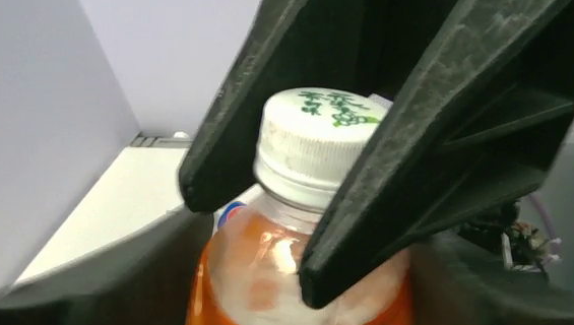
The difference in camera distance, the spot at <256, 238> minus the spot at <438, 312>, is three centimetres.
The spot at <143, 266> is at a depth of nine centimetres.
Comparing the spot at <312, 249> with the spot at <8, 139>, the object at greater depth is the spot at <8, 139>.
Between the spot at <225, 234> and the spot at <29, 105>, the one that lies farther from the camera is the spot at <29, 105>.
